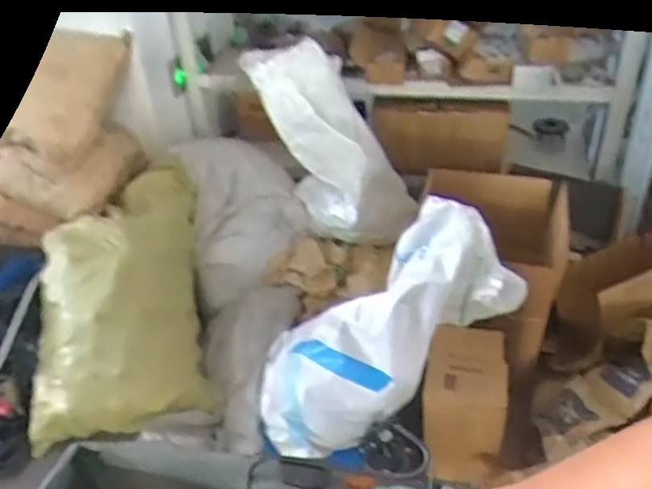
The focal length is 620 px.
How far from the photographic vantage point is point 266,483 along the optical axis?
0.687 meters

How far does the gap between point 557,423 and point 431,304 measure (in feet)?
1.376

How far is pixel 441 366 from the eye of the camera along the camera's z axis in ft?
4.528

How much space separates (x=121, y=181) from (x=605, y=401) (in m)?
1.426

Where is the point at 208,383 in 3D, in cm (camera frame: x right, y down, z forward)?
(-31.5, 37.3, 167.4)

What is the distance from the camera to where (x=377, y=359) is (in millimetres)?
1326

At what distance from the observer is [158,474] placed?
2.417ft

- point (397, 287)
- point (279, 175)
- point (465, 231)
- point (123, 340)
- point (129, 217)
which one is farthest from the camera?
point (279, 175)

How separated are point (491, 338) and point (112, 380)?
0.911 meters

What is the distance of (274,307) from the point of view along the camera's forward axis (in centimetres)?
173.6

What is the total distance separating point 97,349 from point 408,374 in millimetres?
741

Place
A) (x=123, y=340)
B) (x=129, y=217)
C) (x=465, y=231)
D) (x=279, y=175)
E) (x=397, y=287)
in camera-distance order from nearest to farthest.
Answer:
(x=465, y=231), (x=397, y=287), (x=123, y=340), (x=129, y=217), (x=279, y=175)

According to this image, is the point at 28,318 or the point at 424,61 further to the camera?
the point at 424,61

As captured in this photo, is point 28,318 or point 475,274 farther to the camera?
point 28,318

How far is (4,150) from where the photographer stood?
1.777 m

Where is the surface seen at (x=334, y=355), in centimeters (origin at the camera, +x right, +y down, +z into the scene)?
(1.9, 24.0, 134.3)

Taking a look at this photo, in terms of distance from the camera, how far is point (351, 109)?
1.635 metres

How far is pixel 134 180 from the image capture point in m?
1.859

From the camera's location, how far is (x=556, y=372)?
5.245 feet

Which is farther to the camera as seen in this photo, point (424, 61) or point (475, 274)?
point (424, 61)

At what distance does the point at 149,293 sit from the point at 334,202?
0.558m

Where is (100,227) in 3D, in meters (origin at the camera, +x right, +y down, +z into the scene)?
(-0.603, -0.044, 1.668)

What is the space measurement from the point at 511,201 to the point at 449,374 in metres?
0.511
